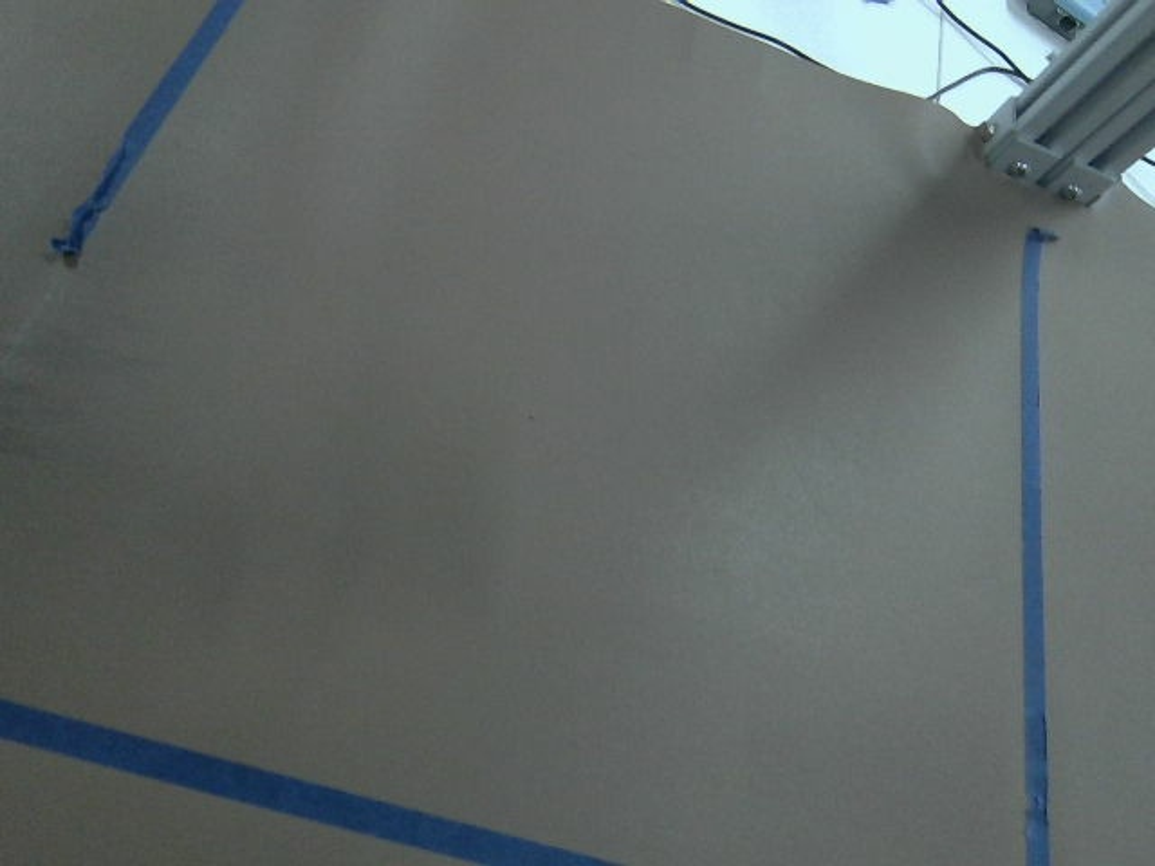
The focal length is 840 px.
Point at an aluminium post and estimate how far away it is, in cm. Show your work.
Position in the image: (1063, 119)
Opposite edges: (1054, 64), (1140, 156)
Size in pixels = sqrt((1140 - 1054)**2 + (156 - 64)**2) = 126 px
Real size ~ 6.5 cm
Depth = focal length * real size / size in pixels = 840 * 6.5 / 126 = 43.3 cm
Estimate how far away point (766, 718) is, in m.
0.295
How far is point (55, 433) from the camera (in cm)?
27.3
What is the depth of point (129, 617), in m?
0.257
